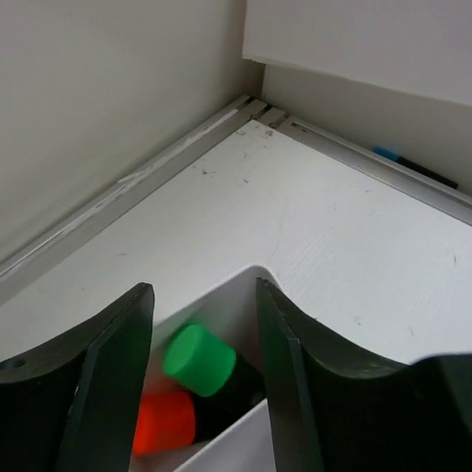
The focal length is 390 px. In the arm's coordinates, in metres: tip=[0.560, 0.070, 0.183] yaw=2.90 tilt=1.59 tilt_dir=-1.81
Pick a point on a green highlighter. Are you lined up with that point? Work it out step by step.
Green highlighter: at (200, 361)
Where the gripper would land, going straight down: (209, 328)
Offset right in the picture ~ -0.004 m
Offset up in the picture ~ -0.014 m
Picture right, in the arm's axes = (cos(yaw), sin(yaw)) = (cos(2.90), sin(2.90)) = (-0.971, 0.239)
Picture up, in the arm's axes = (-sin(yaw), cos(yaw)) = (-0.239, -0.971)
Move = offset right * picture right + offset up * picture up = -0.004 * (-0.971, 0.239) + (-0.014) * (-0.239, -0.971) = (0.007, 0.013) m
New position = tip + move = (0.560, 0.070) + (0.007, 0.013) = (0.567, 0.083) m
Distance to move = sqrt(0.007**2 + 0.013**2) = 0.015 m
Lined up (within 0.02 m)? 0.015 < 0.02, so yes
